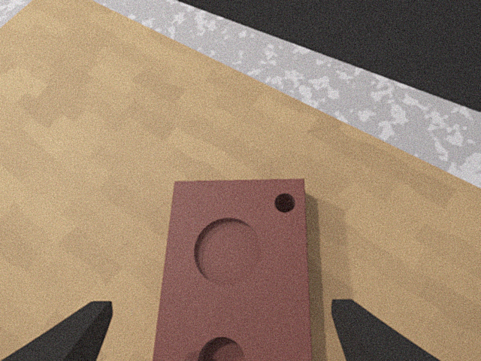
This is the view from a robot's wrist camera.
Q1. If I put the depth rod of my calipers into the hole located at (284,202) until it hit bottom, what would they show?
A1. 0.014 m.

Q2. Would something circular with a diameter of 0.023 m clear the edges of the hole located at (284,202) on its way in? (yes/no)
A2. No.

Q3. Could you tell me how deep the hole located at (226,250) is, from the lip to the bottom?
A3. 0.004 m.

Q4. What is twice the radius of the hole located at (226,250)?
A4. 0.033 m.

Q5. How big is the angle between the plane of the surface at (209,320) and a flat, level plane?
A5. 0 degrees.

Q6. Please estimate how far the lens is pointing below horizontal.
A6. 65 degrees.

